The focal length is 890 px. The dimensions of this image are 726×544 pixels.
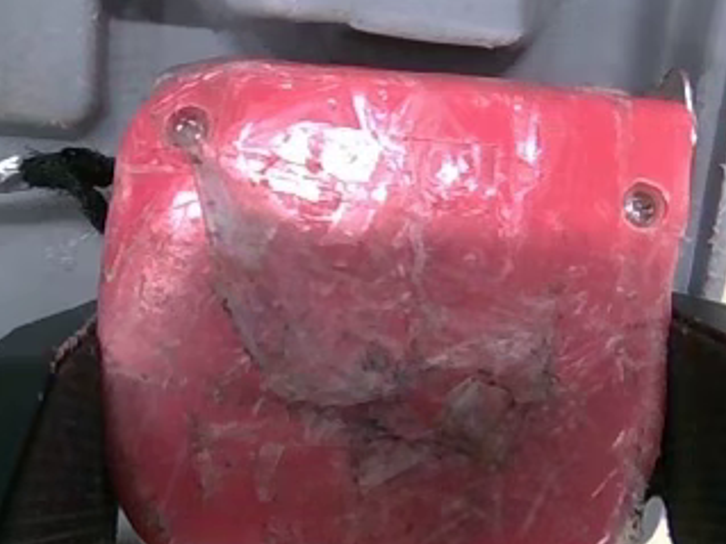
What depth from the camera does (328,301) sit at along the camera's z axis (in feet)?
0.271

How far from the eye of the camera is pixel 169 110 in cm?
8.7

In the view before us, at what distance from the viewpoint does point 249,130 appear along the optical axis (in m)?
0.084

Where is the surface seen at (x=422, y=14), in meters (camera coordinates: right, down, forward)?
(0.006, -0.027, 0.094)

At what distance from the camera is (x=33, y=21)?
9.4cm

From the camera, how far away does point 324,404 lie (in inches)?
3.27

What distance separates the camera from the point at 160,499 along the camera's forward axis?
8.4cm

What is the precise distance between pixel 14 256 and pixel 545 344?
0.060m

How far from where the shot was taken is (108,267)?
0.086 meters

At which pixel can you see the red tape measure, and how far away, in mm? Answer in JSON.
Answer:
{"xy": [388, 385], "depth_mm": 83}

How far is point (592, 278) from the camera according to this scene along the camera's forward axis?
85mm

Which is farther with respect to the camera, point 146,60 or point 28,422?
point 146,60

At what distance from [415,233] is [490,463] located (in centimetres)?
2.3

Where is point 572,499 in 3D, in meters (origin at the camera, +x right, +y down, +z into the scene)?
(0.020, 0.021, 0.085)

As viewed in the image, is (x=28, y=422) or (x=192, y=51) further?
(x=192, y=51)

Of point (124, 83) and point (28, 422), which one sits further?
point (124, 83)

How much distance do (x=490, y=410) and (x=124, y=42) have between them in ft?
0.181
